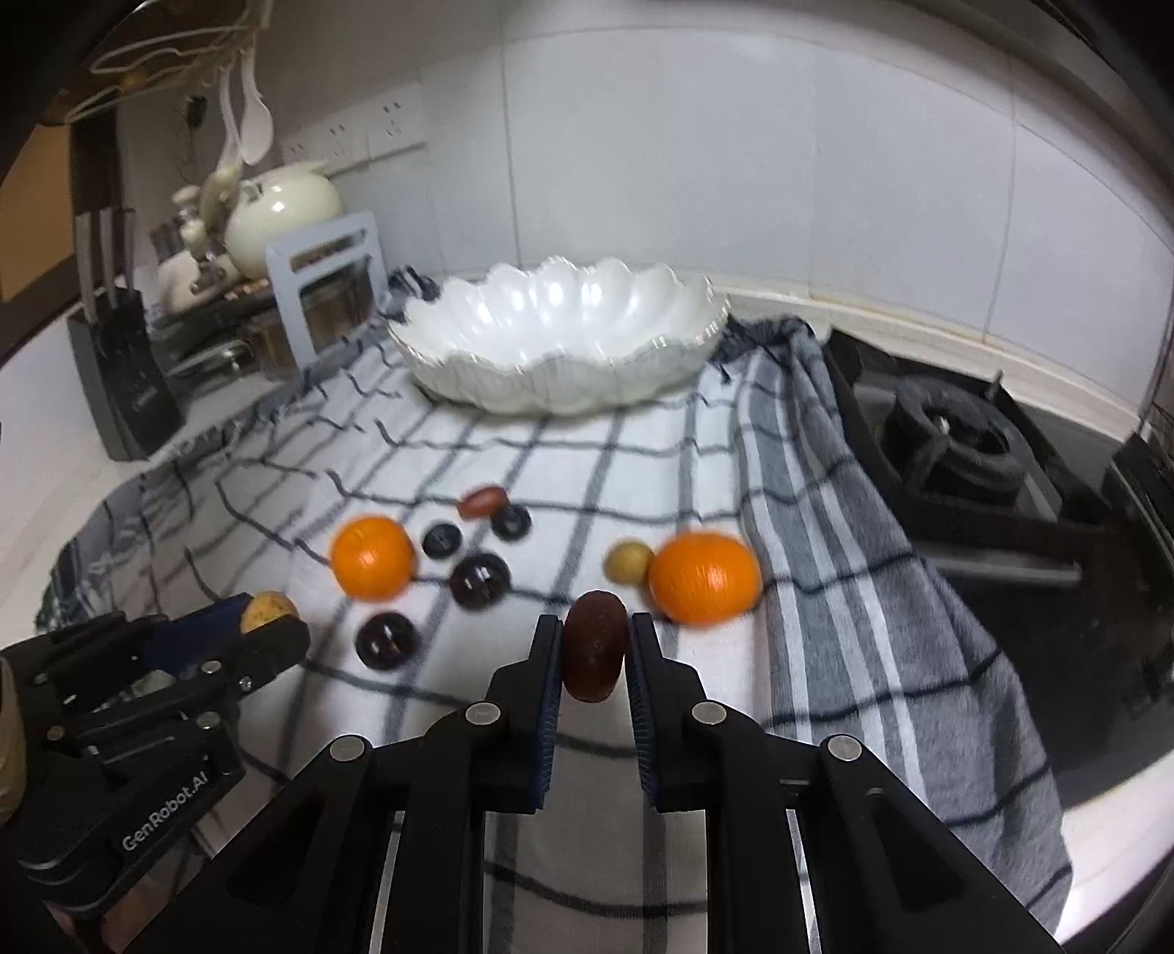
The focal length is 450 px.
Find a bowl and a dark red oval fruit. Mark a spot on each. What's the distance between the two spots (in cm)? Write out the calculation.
Bowl: pixel (552, 339), depth: about 42.8 cm
Dark red oval fruit: pixel (593, 630), depth: about 11.5 cm
Offset across the image: about 20.1 cm
Depth offset = 42.8 - 11.5 = 31.3 cm
Distance = sqrt(offset across the image^2 + depth offset^2) = sqrt(20.1^2 + 31.3^2) = 37.2 cm
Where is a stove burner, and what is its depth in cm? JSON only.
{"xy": [947, 442], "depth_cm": 19.9}
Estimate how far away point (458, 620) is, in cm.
20.1
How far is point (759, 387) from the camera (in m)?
0.33
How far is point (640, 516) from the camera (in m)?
0.25
